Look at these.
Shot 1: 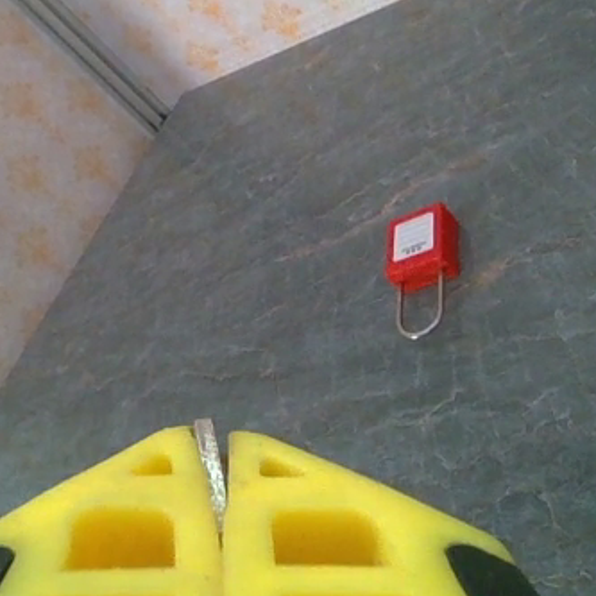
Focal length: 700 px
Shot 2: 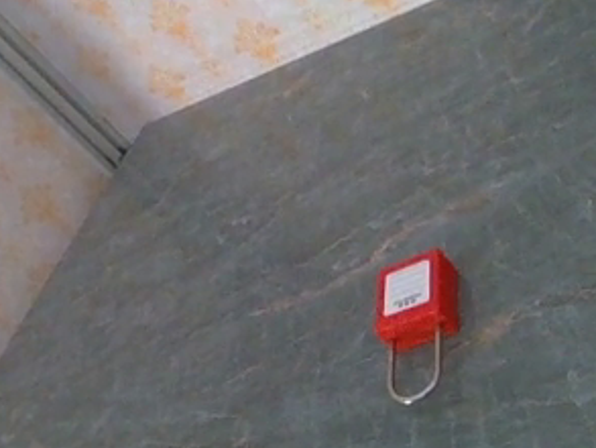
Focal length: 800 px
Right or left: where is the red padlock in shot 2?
right

